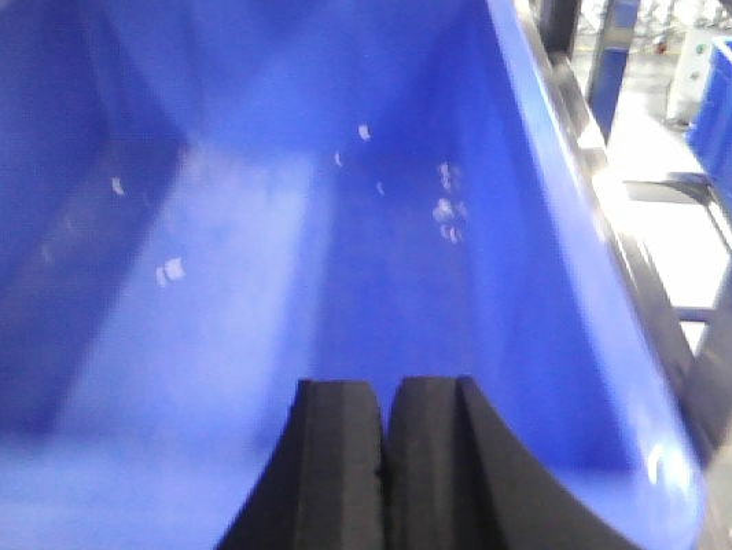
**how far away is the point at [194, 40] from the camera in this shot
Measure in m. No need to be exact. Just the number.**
0.55

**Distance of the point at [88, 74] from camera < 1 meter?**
yes

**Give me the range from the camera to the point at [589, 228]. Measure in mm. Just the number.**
269

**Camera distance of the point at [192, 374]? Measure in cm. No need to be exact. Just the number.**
42

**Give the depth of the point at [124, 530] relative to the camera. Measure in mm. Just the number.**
172

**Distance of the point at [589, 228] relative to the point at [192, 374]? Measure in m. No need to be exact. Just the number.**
0.25

